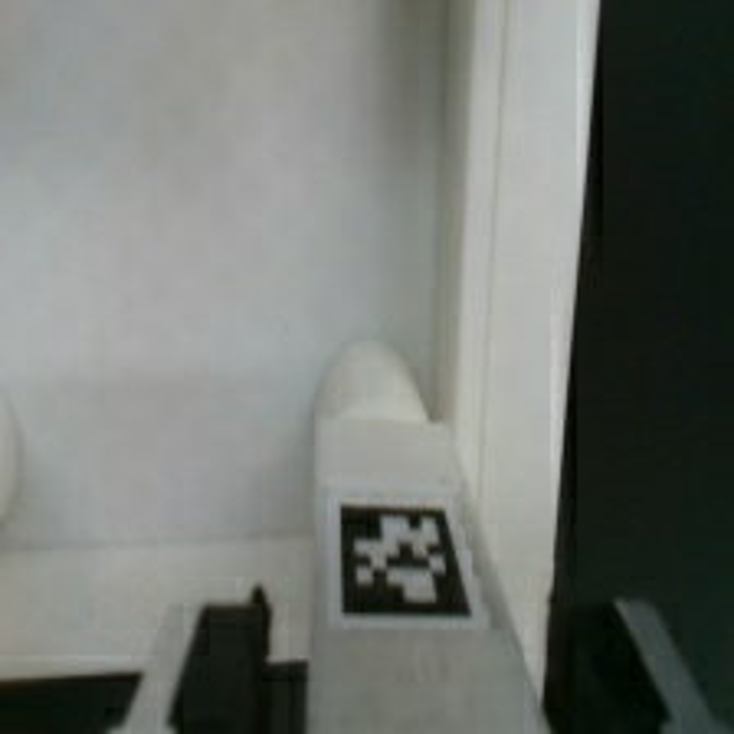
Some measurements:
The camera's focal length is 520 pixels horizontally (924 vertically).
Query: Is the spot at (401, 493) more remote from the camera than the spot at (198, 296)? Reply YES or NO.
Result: NO
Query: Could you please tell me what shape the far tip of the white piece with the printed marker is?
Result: The far tip is rounded, like a dome.
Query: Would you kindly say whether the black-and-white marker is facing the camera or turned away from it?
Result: Facing the camera
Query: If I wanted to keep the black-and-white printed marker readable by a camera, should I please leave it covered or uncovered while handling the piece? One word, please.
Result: Uncovered
